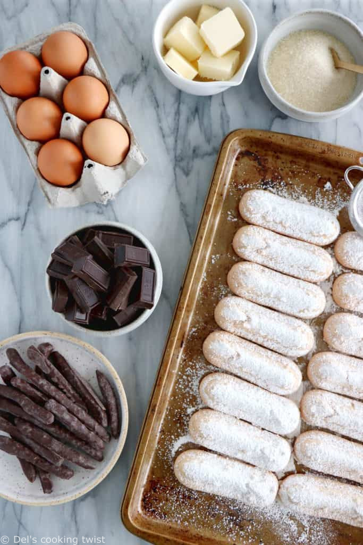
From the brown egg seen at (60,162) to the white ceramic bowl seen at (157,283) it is 5.8 inches.
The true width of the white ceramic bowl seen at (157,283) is 4.4 inches.
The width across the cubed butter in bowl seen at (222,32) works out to 1.7 inches.
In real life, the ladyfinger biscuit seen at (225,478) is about 4.1 inches long.
